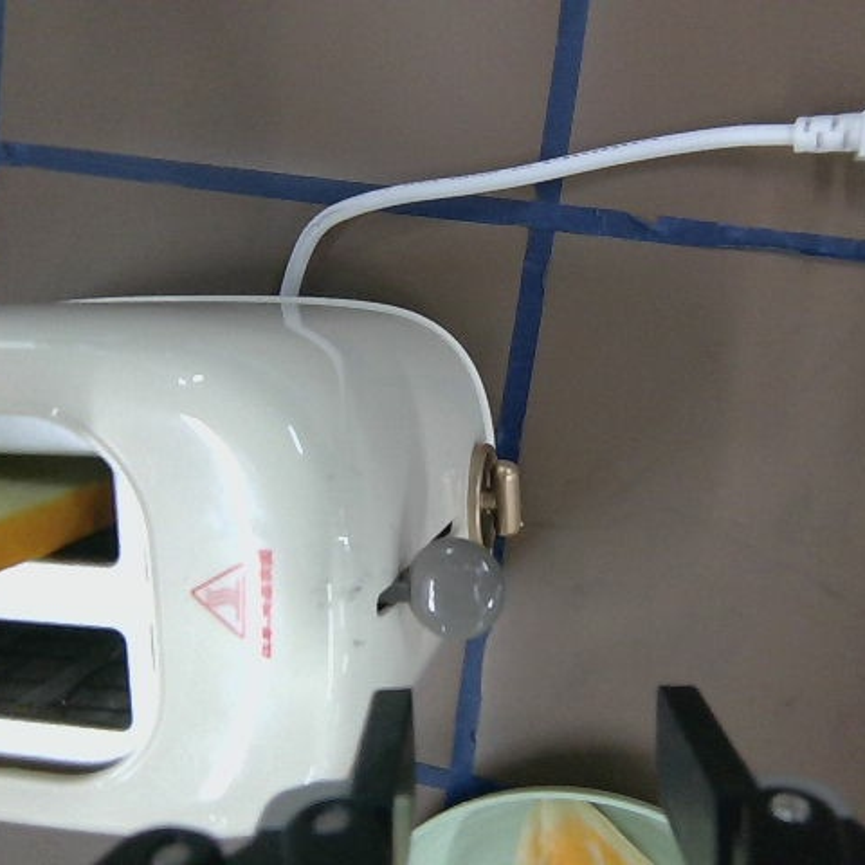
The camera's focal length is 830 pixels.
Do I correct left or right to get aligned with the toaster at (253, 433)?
Left
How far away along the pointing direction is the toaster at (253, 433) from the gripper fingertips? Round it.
About 2 cm
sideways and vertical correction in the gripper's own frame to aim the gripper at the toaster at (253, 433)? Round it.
6 cm to the left, 6 cm up
